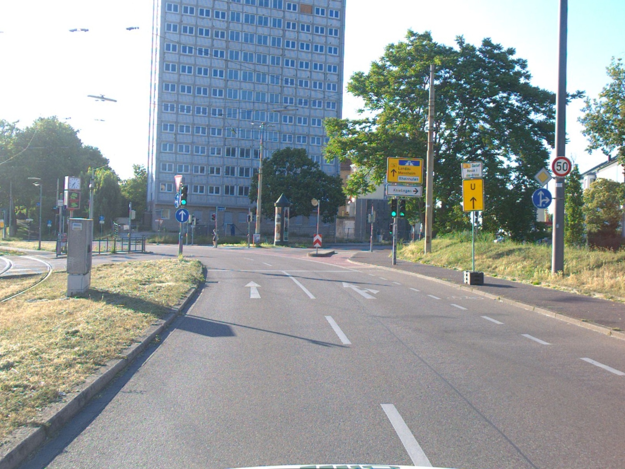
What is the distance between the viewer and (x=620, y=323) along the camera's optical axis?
10.6 metres

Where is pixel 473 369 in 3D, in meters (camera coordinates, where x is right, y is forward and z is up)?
(1.84, 7.24, -1.47)

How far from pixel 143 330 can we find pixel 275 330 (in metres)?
2.00

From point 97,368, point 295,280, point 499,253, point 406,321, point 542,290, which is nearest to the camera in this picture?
point 97,368

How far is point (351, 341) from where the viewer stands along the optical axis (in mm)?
8973

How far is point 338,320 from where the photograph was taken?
443 inches

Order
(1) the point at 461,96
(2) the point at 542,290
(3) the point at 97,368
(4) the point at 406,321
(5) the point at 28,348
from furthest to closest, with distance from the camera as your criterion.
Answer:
(1) the point at 461,96 → (2) the point at 542,290 → (4) the point at 406,321 → (5) the point at 28,348 → (3) the point at 97,368

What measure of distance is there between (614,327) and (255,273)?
1452 cm

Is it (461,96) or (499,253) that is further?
(461,96)

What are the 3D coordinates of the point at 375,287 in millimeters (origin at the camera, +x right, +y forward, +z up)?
(1769, 17778, -1432)

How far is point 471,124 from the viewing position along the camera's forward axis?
49.2 metres

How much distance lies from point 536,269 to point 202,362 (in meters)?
15.8

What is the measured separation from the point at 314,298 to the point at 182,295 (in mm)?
3010

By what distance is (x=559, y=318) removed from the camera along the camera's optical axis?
11.8 m

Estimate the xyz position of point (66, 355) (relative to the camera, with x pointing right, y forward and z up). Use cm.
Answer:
(-270, 696, -127)

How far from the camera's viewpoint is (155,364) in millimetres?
7379

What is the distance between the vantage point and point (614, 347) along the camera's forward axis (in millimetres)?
8879

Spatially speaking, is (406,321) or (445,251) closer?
(406,321)

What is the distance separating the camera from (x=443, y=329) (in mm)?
10265

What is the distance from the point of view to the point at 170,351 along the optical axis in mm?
8031

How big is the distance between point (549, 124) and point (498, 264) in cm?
3087

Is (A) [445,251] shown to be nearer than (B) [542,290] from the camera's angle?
No

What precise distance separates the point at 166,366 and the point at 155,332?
197 cm
